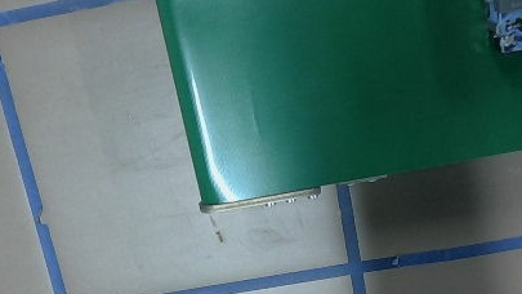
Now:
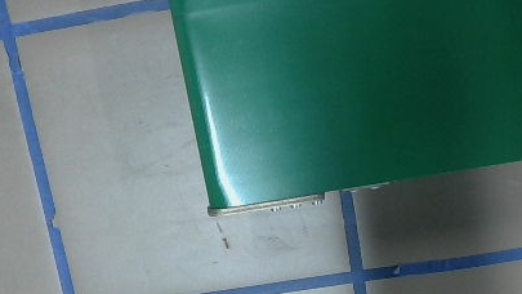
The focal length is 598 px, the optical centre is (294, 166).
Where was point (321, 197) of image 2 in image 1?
[317, 192]
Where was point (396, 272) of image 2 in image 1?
[394, 263]
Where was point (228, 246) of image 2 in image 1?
[222, 240]
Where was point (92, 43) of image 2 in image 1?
[75, 32]
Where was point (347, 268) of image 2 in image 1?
[344, 260]
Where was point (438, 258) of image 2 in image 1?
[437, 248]
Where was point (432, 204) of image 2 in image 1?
[430, 193]
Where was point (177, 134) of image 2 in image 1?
[166, 126]
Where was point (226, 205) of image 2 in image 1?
[218, 201]
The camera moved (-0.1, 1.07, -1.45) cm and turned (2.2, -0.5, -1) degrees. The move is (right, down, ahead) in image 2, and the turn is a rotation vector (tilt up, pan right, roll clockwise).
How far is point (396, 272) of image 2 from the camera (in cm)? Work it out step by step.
Same point in image 1: (394, 263)
Lens distortion: small
Corrected for the turn = (394, 263) rotated by (-2.2, 0.5, 1) degrees = (398, 289)
Parallax in y = 289 - 272 = 17 px
Pixels from centre = 289 - 166 = 123 px
Depth = (focal length * move down - pixels from centre * move ahead) / parallax = (598 * 1.07 - 123 * (-1.45)) / 17 = (639.86 - (-178.35)) / 17 = 818.21 / 17 = 48.1 cm
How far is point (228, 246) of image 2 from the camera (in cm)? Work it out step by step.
Same point in image 1: (222, 240)
Lens distortion: small
Corrected for the turn = (222, 240) rotated by (-2.2, 0.5, 1) degrees = (225, 262)
Parallax in y = 262 - 246 = 16 px
Pixels from centre = 262 - 166 = 96 px
Depth = (focal length * move down - pixels from centre * move ahead) / parallax = (598 * 1.07 - 96 * (-1.45)) / 16 = (639.86 - (-139.2)) / 16 = 779.06 / 16 = 48.7 cm
